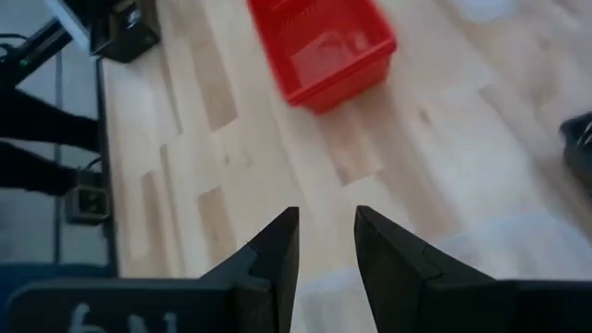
Which is farther from the spot the photo was taken from, the point at (336, 176) or the point at (483, 227)? Answer: The point at (336, 176) sits farther back.
How far away does the point at (3, 64) sit from the point where this was shot? Roughly is fine. Answer: 26 inches or so.
Looking at this photo, is the point at (340, 16) farther from the camera than the point at (510, 95)? (Y/N) Answer: Y
In this picture, how far from the camera is the point at (378, 116)? Roughly is fine. Answer: It's about 12 inches away.
I'd like the distance from the camera to the point at (353, 99). Roughly is fine. Answer: 13 inches.
In the actual world, the point at (378, 116) is how far from the point at (340, 16)? Roughly is fine. Answer: 6 inches
Distance from the point at (353, 99) to the point at (336, 176)? Roughly is fine. Answer: Around 4 inches.
